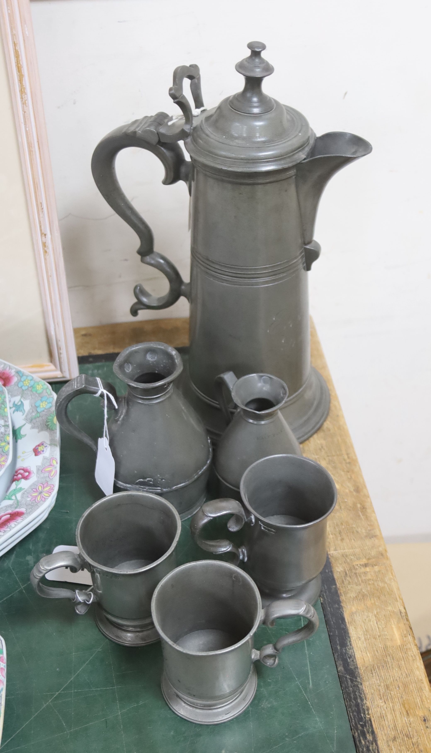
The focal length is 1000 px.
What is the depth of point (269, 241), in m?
0.869
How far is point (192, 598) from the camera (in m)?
0.802
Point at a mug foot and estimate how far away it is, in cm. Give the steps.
Pixel: (209, 710)
Opposite edges: (168, 705), (251, 701)
Apparent span = sqrt((251 - 168)**2 + (705 - 701)**2) = 83 px
Physical span ~ 6.5 cm
Distance = focal length * physical span / apparent span = 1000 * 6.5 / 83 = 78.3 cm
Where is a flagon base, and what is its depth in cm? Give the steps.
Pixel: (293, 412)
Opposite edges: (192, 405), (329, 408)
Apparent span = sqrt((329 - 192)**2 + (408 - 405)**2) = 137 px
Physical span ~ 13.7 cm
Distance = focal length * physical span / apparent span = 1000 * 13.7 / 137 = 100.0 cm
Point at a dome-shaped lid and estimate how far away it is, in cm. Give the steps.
Pixel: (250, 127)
Opposite edges: (198, 163), (283, 105)
Apparent span = sqrt((283 - 198)**2 + (163 - 105)**2) = 103 px
Physical span ~ 8.7 cm
Distance = focal length * physical span / apparent span = 1000 * 8.7 / 103 = 84.5 cm
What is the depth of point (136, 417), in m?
0.860
